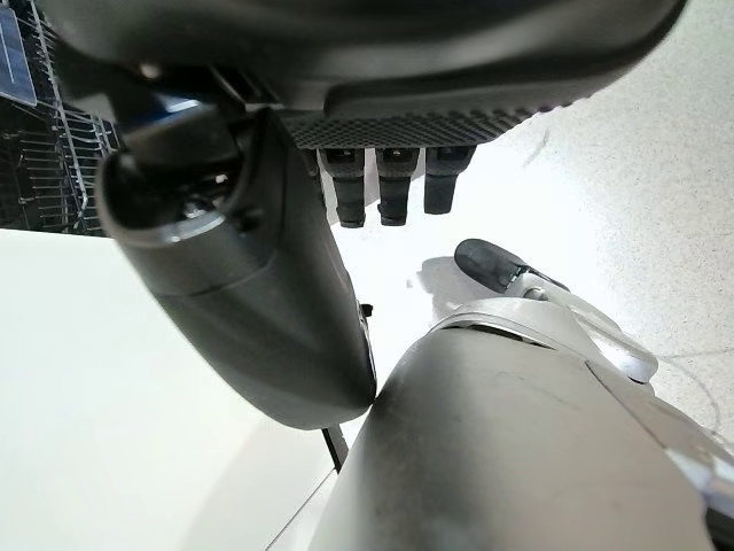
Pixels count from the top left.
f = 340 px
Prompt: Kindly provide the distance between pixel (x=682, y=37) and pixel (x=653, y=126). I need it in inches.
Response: 5.8

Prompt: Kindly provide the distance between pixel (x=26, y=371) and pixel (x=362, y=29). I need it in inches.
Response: 16.6

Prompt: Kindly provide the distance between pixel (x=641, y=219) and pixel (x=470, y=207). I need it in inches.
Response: 10.7

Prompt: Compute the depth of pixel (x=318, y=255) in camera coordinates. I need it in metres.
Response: 0.060

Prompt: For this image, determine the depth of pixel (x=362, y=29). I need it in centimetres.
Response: 4.1

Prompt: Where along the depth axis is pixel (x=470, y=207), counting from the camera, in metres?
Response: 0.632

